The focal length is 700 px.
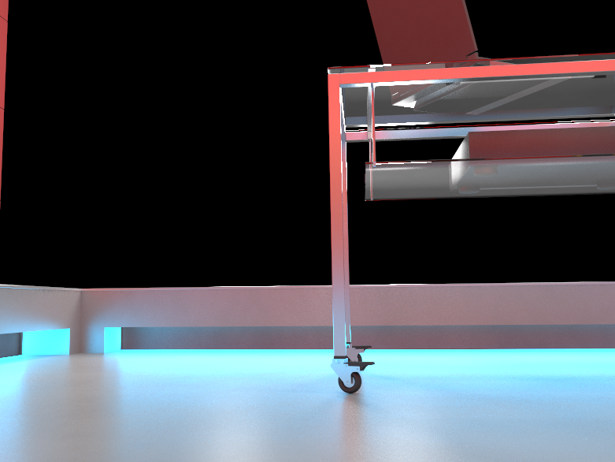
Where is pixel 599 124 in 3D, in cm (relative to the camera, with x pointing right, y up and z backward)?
(81, 29, -197)

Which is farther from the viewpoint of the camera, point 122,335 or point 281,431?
point 122,335

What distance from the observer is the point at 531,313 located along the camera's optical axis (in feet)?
8.58

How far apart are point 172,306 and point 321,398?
1466 mm

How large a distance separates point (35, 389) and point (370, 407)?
2.56 ft

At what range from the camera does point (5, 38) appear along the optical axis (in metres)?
3.74

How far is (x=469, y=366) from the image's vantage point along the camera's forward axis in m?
2.05

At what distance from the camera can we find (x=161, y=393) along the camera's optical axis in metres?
1.46

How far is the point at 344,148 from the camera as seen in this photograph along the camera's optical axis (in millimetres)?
2022

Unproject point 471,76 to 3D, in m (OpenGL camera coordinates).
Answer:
(0.34, 0.33, -1.48)

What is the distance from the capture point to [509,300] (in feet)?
8.61

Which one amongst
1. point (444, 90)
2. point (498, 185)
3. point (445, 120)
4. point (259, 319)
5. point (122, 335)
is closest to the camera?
point (444, 90)

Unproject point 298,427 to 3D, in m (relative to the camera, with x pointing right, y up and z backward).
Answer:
(-0.01, -0.29, -1.04)

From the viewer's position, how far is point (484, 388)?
4.99ft

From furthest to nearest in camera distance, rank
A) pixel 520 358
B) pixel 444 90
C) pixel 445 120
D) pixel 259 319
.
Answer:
1. pixel 259 319
2. pixel 520 358
3. pixel 445 120
4. pixel 444 90

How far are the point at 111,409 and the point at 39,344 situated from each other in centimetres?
158

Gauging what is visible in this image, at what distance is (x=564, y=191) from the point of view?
190cm

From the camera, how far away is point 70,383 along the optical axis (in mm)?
1646

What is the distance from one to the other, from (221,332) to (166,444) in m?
1.99

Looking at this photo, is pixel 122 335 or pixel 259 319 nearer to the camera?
pixel 259 319

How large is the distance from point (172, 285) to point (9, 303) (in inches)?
54.6

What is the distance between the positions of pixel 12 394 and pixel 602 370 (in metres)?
1.48

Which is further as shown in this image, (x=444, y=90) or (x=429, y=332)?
(x=429, y=332)
